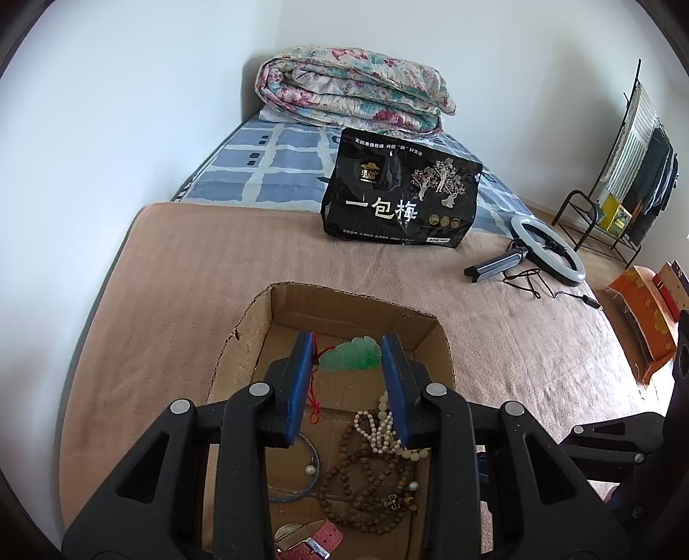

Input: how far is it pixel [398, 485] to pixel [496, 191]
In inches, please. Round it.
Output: 36
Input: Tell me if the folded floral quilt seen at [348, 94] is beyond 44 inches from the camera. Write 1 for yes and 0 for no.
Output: 0
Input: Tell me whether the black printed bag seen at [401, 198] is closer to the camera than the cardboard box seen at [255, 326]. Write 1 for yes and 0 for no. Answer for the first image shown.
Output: 0
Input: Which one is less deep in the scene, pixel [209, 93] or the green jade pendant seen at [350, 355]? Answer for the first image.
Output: green jade pendant seen at [350, 355]
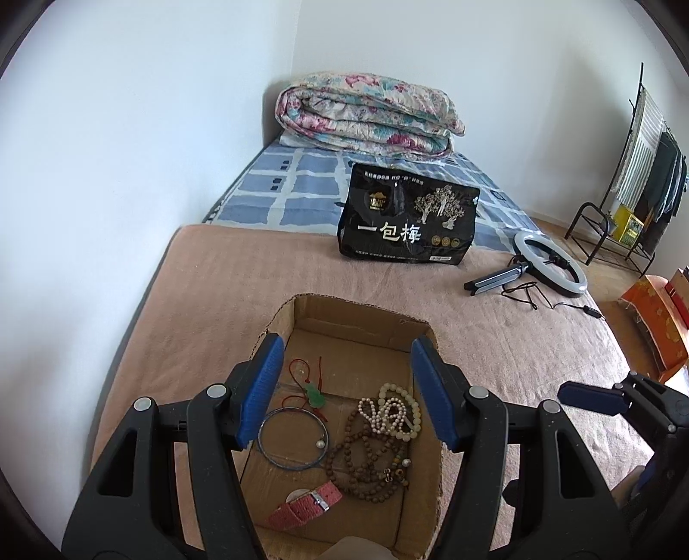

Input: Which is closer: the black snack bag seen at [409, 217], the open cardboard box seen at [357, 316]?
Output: open cardboard box
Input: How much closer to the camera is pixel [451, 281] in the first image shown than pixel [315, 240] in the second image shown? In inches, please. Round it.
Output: 4
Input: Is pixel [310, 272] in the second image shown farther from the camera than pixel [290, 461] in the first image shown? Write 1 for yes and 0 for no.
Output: 1
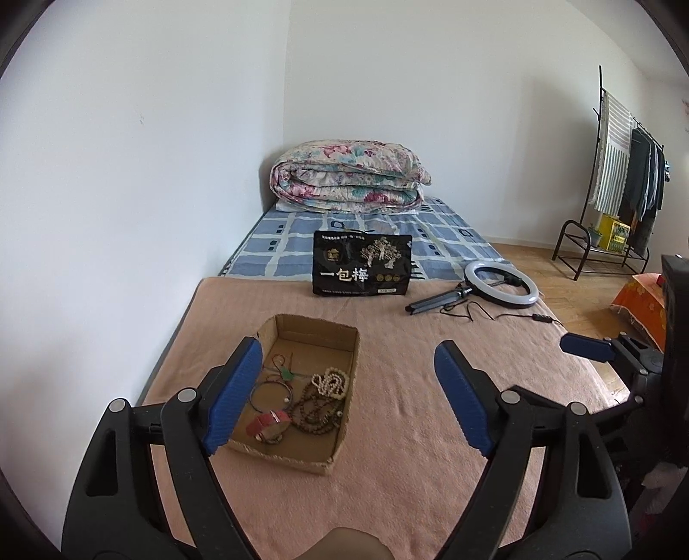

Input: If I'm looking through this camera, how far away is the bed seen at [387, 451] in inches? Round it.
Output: 12
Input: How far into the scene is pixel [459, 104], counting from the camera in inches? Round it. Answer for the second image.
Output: 47
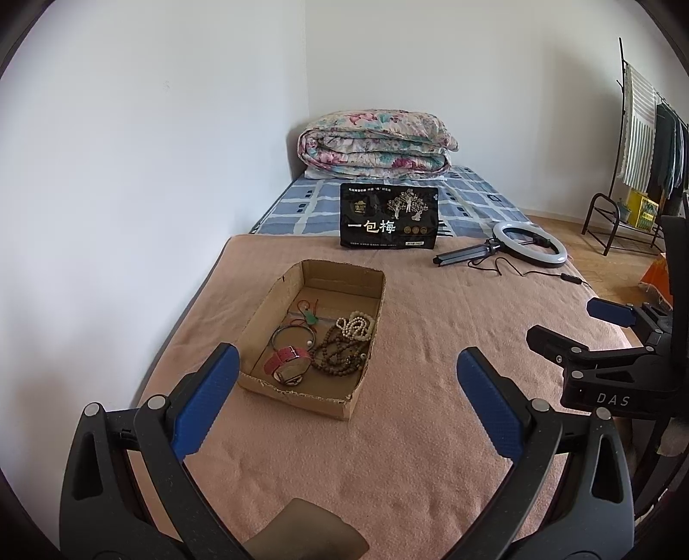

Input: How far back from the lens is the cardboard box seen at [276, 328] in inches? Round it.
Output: 17
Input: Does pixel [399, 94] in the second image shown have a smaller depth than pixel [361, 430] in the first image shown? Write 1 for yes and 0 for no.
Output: 0
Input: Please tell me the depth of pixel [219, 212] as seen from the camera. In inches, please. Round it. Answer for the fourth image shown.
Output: 24
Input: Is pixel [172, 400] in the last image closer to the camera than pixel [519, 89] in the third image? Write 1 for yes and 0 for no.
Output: 1
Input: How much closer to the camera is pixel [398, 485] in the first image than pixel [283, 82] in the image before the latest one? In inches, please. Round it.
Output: 43
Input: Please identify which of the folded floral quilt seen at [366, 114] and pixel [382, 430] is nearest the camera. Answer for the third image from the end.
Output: pixel [382, 430]
